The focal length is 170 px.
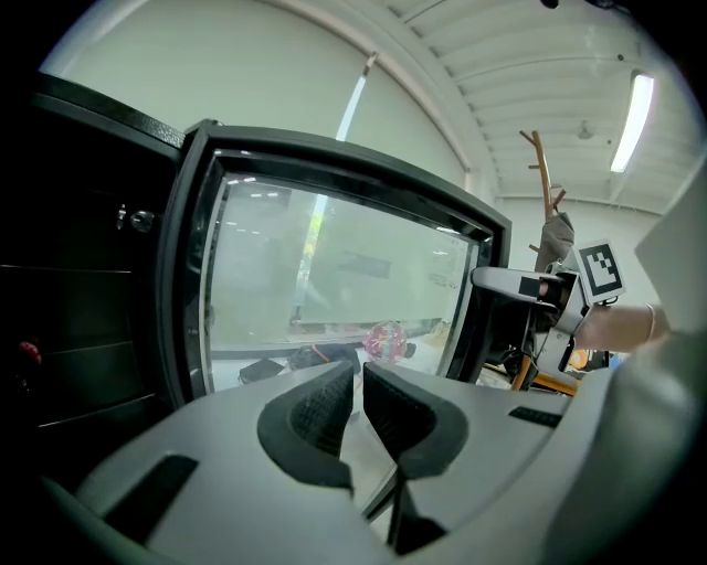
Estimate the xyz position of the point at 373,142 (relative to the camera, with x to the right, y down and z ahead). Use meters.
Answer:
(0.111, -0.844, 0.859)

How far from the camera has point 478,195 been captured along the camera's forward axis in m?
1.766

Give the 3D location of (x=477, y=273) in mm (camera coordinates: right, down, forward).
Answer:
(141, -7, 168)

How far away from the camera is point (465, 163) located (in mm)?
1678

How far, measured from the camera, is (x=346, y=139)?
0.752 m

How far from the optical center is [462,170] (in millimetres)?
1699

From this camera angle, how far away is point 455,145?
4.702 feet

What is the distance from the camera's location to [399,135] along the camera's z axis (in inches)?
38.21

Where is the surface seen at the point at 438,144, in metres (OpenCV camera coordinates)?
(0.816, -1.350, 1.291)

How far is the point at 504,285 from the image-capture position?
143 millimetres

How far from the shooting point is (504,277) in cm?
14.3

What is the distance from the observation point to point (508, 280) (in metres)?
0.140
